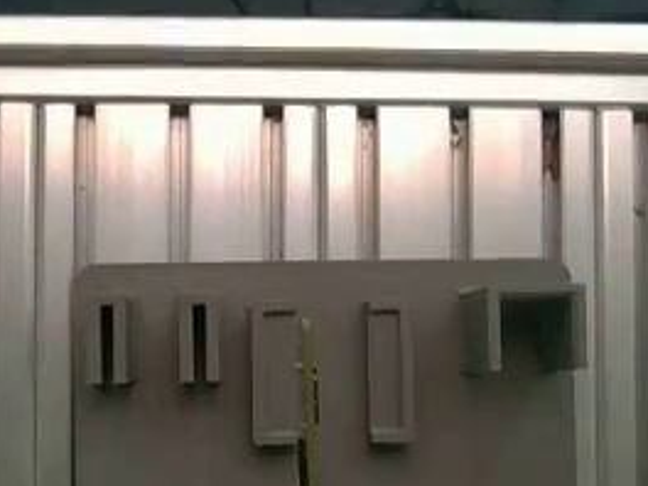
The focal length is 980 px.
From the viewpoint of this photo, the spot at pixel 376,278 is 16.1 in away.
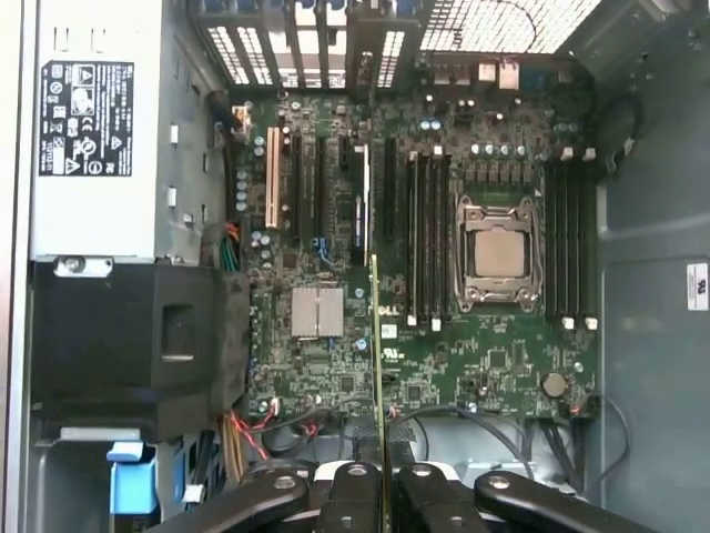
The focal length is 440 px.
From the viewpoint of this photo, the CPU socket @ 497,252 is 15.1 in away.
